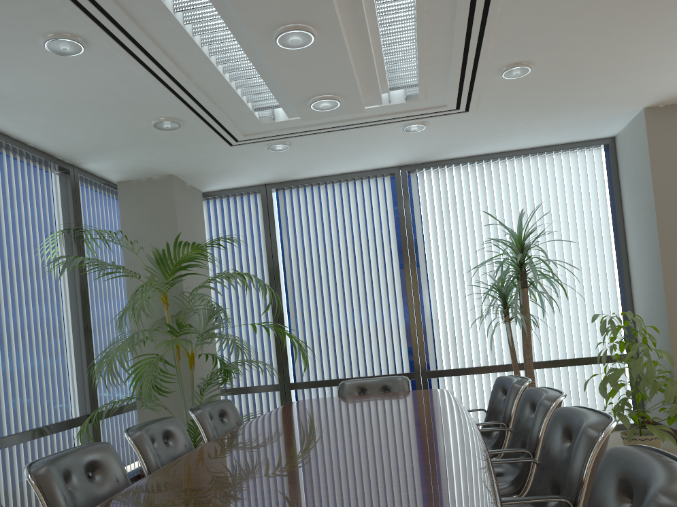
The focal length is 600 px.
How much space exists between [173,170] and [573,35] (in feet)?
12.4

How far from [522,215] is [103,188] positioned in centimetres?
412

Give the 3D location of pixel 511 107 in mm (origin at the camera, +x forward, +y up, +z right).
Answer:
(5206, 1225, 1456)

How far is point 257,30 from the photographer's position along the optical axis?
3191 mm

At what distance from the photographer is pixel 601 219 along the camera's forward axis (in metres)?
6.46

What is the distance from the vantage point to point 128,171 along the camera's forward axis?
5.93 meters

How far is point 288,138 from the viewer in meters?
5.41

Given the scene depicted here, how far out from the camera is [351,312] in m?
6.67

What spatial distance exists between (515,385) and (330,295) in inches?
127

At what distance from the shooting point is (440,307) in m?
6.57

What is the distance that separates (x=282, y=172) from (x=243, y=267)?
3.96ft

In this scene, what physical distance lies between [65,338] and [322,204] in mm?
3053

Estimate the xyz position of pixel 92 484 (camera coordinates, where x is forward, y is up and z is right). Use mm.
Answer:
(2758, -1094, -1169)

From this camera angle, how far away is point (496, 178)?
6.64 m

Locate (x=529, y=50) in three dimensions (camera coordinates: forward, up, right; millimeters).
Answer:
(4166, 1346, 1272)

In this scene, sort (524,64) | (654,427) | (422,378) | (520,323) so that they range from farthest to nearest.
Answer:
(422,378) → (520,323) → (654,427) → (524,64)

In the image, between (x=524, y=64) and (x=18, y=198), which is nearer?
(x=524, y=64)

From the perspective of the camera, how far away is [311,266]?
679cm

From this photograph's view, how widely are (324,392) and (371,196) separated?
2.27 meters

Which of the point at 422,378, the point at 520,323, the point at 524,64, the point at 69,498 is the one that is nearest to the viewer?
the point at 69,498

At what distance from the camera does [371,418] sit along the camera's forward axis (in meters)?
3.54

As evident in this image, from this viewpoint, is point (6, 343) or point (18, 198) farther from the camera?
point (18, 198)
